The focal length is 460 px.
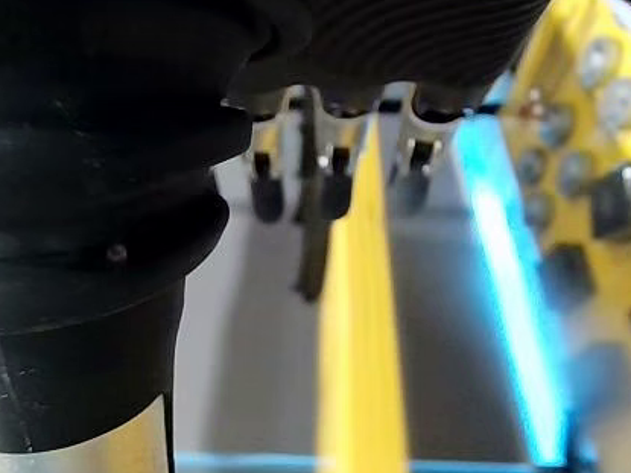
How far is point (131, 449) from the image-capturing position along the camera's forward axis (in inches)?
2.48

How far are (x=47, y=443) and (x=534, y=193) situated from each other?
1.03 metres

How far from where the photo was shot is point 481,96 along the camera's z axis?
0.11 meters

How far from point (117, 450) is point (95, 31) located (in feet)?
0.17

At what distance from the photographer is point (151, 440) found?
0.217ft

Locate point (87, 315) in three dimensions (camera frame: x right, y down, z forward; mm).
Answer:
(-27, 9, 51)

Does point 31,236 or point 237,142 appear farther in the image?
point 237,142

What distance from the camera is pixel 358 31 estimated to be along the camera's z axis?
0.241ft

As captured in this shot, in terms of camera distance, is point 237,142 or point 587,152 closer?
point 237,142

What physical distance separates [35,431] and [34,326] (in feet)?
0.06

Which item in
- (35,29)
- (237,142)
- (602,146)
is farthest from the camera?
(602,146)

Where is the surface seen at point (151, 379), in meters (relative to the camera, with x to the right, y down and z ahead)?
(-0.024, 0.021, 0.064)

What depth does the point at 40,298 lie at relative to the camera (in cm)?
4.7

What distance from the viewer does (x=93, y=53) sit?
0.04 meters

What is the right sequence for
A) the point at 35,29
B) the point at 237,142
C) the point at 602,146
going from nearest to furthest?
the point at 35,29
the point at 237,142
the point at 602,146

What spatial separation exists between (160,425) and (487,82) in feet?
0.29

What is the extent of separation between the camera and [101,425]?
0.194 feet

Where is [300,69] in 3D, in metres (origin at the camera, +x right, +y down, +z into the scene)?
(-0.003, -0.030, 0.086)

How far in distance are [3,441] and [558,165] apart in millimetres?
993

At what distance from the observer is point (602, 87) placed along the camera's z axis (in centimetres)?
81.7

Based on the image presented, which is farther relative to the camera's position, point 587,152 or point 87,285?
point 587,152

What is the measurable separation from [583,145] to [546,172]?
100mm

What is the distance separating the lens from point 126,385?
6.0cm
